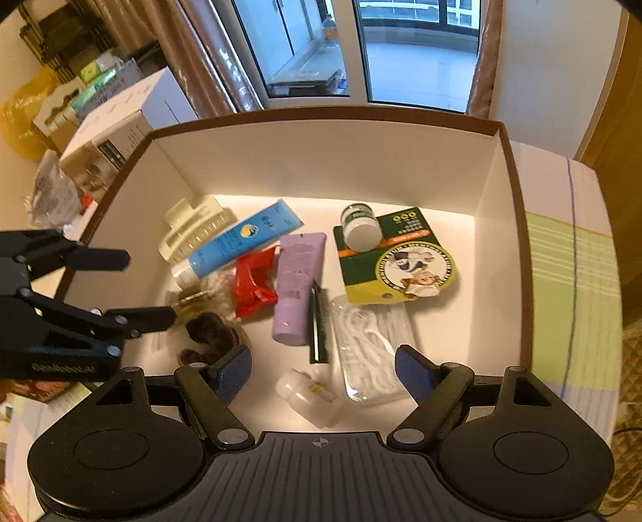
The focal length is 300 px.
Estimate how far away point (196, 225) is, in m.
0.30
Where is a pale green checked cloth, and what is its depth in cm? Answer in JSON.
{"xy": [569, 281], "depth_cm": 21.4}
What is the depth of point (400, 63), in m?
1.75
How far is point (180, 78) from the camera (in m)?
1.07
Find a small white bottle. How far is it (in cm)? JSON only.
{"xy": [309, 392], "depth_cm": 21.0}
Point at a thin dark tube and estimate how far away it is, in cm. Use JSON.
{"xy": [316, 322], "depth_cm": 23.6}
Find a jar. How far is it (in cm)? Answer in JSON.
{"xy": [362, 231], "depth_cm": 24.2}
